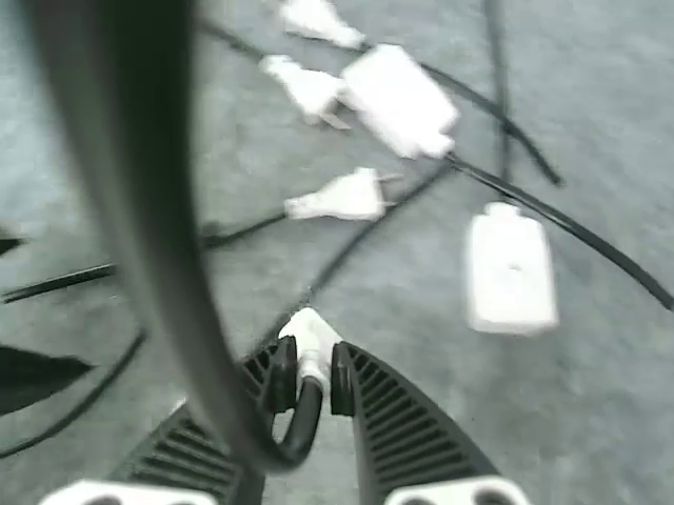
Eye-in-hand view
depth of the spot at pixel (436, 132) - 21.9 cm
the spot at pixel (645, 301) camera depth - 21.6 cm
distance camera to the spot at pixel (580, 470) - 20.0 cm
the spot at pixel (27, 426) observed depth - 19.4 cm
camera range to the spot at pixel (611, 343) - 21.1 cm
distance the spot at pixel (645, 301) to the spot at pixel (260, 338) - 17.3 cm
